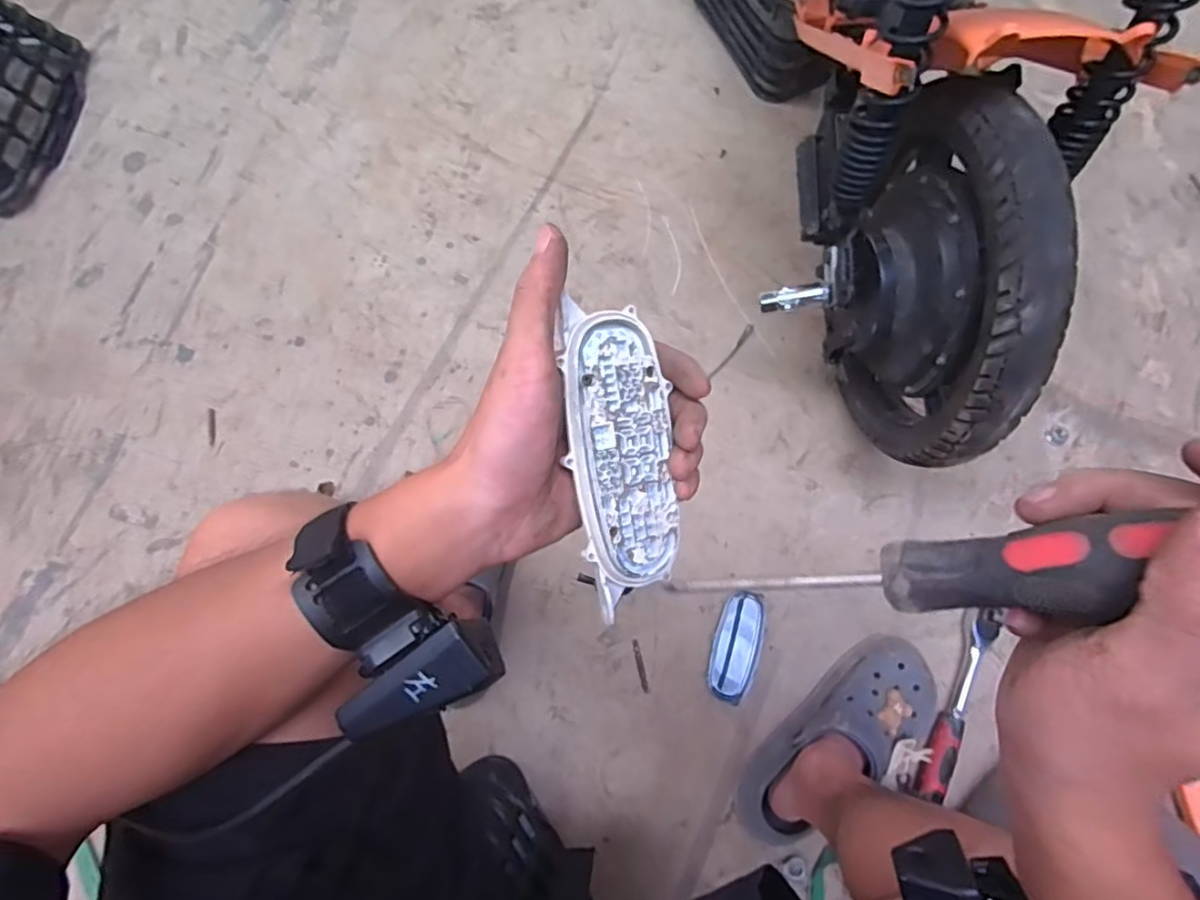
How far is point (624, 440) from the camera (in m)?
0.277
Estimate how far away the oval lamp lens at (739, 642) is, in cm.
75.0
